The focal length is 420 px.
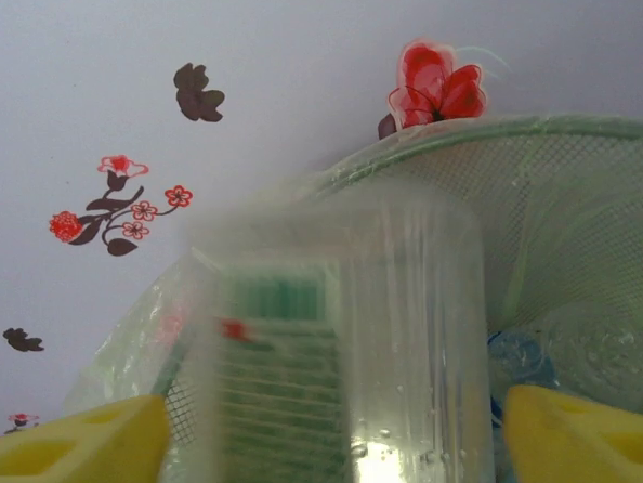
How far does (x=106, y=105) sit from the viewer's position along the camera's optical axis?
0.940 ft

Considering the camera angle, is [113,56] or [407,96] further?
[407,96]

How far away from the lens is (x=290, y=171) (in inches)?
13.28

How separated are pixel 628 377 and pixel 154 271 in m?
0.364

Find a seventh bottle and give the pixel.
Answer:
(411, 343)

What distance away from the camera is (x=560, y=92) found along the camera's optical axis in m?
0.321

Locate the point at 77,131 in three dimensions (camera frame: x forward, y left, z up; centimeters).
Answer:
(29.6, 17.1, 7.7)

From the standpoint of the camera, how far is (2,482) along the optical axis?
0.061 meters

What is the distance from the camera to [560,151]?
0.182 m

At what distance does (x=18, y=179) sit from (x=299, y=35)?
0.232 metres

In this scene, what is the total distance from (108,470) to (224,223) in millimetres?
300

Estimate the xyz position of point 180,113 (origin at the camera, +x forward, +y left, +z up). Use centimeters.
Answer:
(29.6, 9.9, 8.9)

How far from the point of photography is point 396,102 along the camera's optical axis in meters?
0.309

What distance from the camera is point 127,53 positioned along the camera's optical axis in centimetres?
26.6

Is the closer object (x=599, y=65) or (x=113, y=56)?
(x=113, y=56)

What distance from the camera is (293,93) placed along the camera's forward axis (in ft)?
0.972
